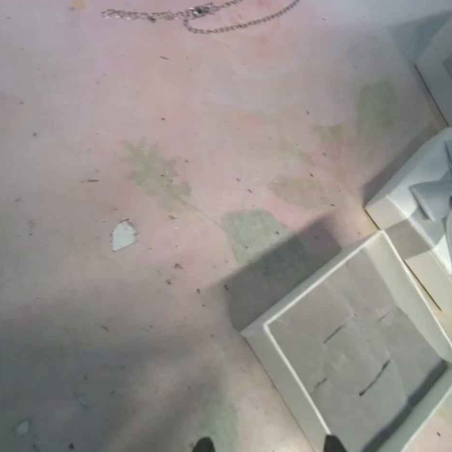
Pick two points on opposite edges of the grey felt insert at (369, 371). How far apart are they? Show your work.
Actual size ≈ 7.1 cm
Opposite edges: (312, 290), (402, 418)
Size in the image = sqrt((402 - 312)^2 + (418 - 290)^2) = 156 px
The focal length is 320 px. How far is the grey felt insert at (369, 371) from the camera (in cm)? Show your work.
Distance from the camera = focal length * actual size / size in the image = 320 * 7.1 / 156 = 14.6 cm
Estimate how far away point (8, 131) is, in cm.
12.8
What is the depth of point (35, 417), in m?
0.112
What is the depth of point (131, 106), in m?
0.147
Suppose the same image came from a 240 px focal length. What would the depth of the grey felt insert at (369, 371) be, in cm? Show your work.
Distance from the camera = focal length * actual size / size in the image = 240 * 7.1 / 156 = 10.9 cm
